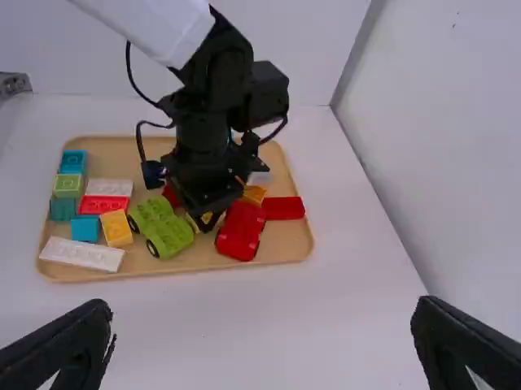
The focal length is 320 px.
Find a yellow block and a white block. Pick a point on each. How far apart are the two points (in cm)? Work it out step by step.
Yellow block: pixel (116, 229), depth: about 43.2 cm
White block: pixel (60, 249), depth: about 40.7 cm
Offset across the image: about 6.6 cm
Depth offset = 43.2 - 40.7 = 2.5 cm
Distance = sqrt(offset across the image^2 + depth offset^2) = sqrt(6.6^2 + 2.5^2) = 7.1 cm
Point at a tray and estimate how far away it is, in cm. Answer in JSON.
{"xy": [286, 240], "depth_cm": 50.0}
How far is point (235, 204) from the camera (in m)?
0.491
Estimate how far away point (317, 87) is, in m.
0.729
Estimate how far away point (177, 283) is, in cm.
42.4
